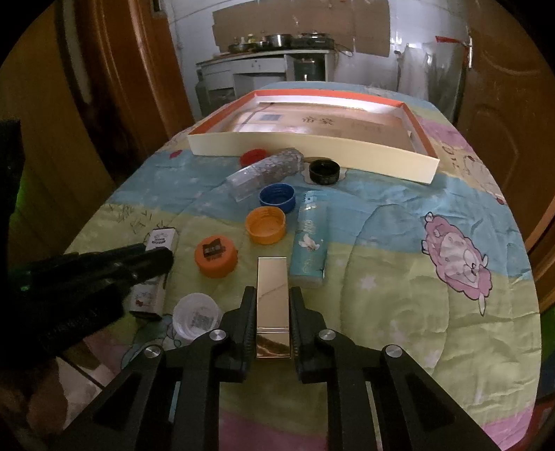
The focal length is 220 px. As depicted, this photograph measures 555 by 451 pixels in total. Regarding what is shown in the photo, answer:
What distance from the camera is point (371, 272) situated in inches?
5.26

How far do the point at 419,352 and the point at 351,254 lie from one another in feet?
0.273

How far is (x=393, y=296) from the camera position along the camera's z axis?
119 mm

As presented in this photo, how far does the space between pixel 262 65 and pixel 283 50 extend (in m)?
0.232

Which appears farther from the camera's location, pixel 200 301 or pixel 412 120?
pixel 412 120

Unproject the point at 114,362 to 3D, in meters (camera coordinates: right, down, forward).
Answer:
(-0.119, 0.098, 0.099)

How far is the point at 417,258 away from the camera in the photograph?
0.135 metres

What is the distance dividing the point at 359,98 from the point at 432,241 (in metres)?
0.317

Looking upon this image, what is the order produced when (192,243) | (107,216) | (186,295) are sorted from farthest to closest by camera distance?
(107,216) > (192,243) > (186,295)

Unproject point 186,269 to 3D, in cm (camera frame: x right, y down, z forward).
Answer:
(-6.9, 3.2, 15.1)

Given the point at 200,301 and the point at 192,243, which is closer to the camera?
the point at 200,301

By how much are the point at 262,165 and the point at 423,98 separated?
58.64 inches

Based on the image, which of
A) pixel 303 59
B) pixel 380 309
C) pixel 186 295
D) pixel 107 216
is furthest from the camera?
pixel 303 59

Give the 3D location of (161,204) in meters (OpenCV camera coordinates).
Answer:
(-0.124, -0.023, 0.206)

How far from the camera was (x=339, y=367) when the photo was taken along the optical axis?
5.6cm

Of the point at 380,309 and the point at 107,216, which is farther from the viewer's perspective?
the point at 107,216

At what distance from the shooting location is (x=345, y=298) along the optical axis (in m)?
0.124

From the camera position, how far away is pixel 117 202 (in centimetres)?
22.4

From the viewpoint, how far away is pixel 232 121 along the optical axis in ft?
1.116

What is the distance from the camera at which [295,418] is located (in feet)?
0.258

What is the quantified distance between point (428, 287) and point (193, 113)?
2.987 m

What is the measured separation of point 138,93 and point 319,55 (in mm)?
1664

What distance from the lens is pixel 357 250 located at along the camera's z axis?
147 mm
